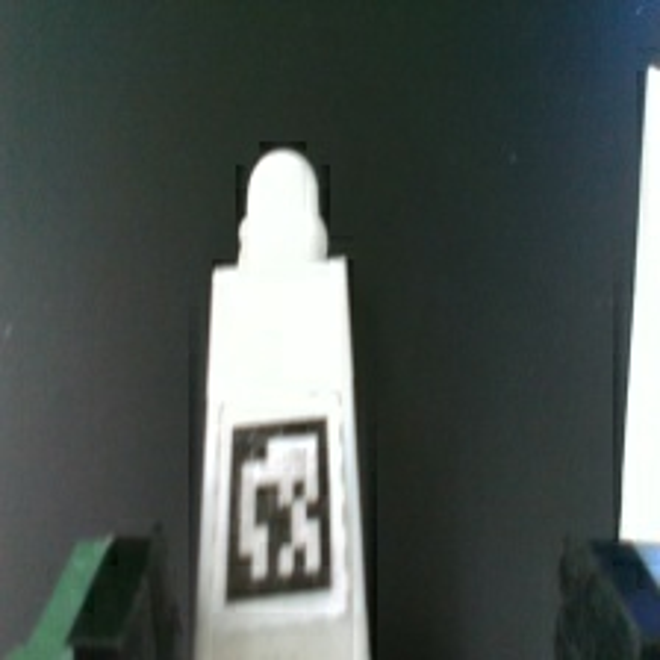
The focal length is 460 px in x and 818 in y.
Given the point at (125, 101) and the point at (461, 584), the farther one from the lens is the point at (125, 101).
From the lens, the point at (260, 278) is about 0.111 m away.
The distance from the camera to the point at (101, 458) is 0.124 m.
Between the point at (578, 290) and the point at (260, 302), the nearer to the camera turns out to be the point at (260, 302).
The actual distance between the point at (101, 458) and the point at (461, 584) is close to 0.095 m.
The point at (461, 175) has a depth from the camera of 0.161 m.
